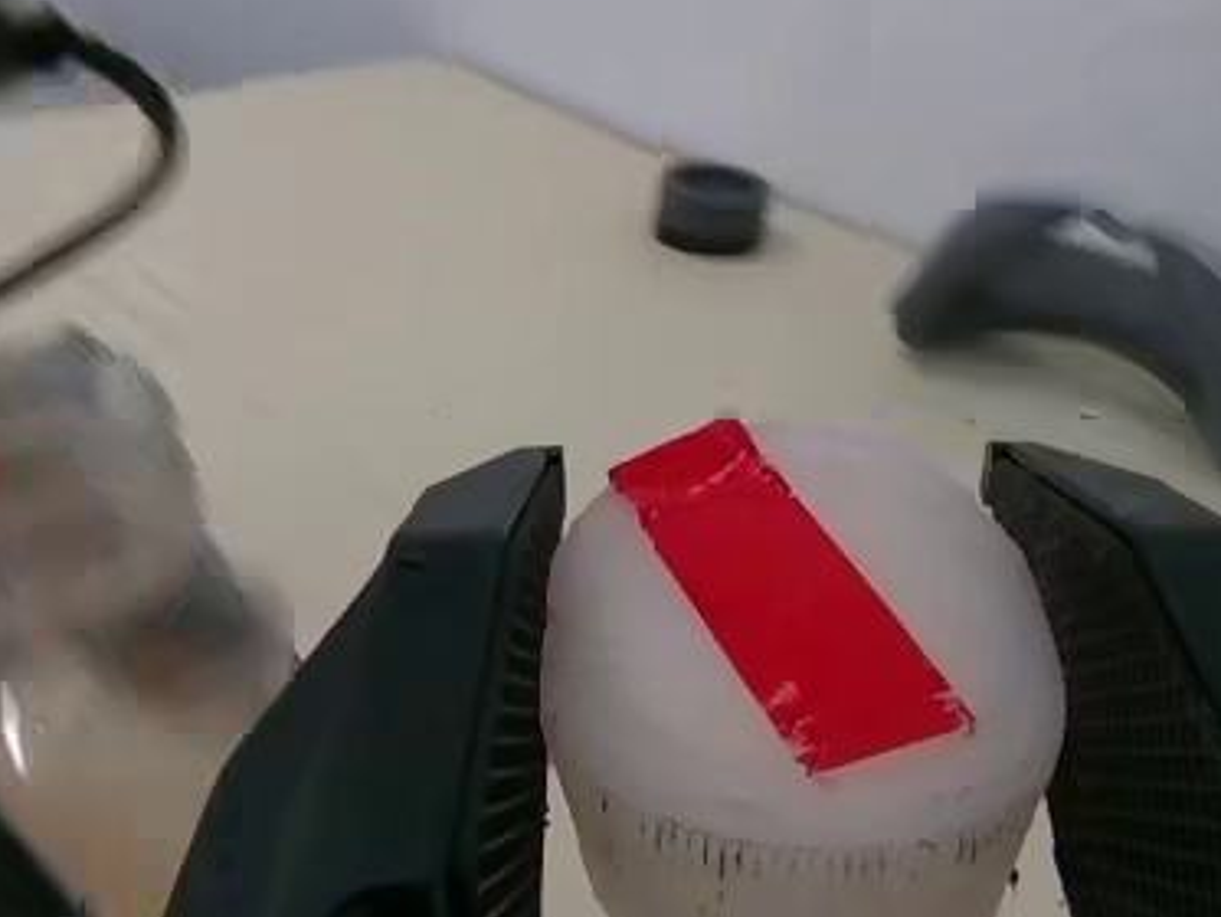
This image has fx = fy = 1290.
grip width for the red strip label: 0.4 inches
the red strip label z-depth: 3.0 inches
